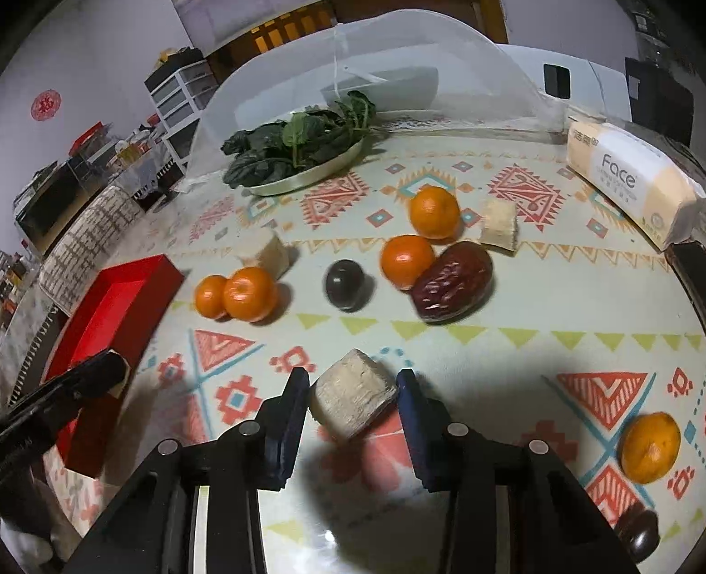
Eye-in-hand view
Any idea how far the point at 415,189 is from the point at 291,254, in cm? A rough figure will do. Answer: It comes to 12cm.
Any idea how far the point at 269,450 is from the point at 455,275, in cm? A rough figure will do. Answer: It comes to 11cm.
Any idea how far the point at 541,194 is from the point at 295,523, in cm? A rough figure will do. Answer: It comes to 29cm.
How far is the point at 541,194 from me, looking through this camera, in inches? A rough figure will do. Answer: About 8in.
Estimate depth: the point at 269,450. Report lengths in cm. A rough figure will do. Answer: Roughly 7cm.
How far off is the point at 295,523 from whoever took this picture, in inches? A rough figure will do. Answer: Looks like 4in.
